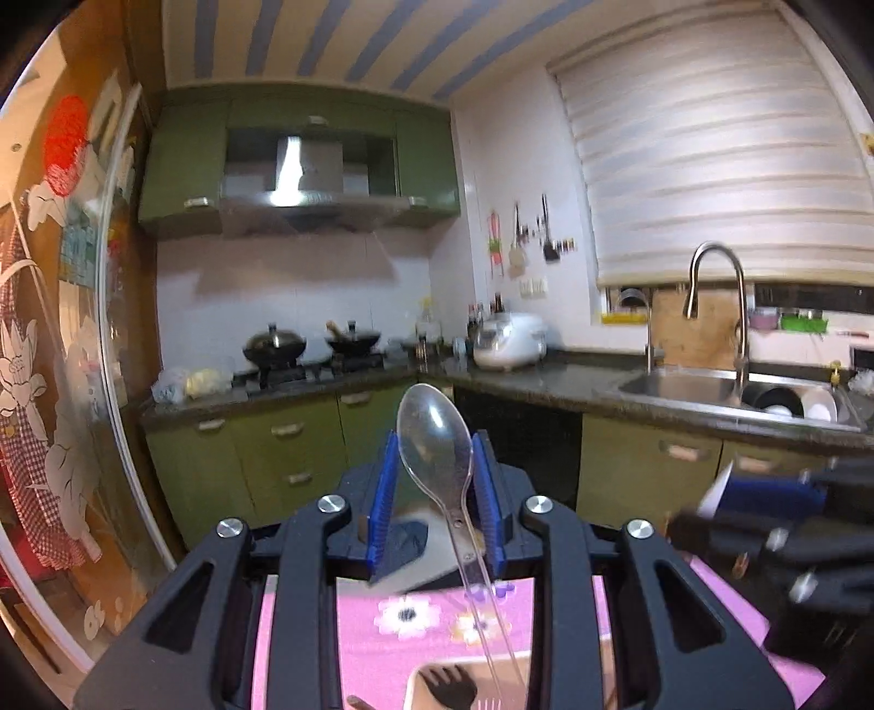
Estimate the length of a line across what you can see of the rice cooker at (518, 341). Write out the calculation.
True size ~ 30.0 cm
Opposite edges: (474, 341), (544, 341)
Size in pixels = 544 - 474 = 70 px
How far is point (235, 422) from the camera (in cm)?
115.6
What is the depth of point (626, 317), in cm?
121.8
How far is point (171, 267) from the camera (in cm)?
137.4
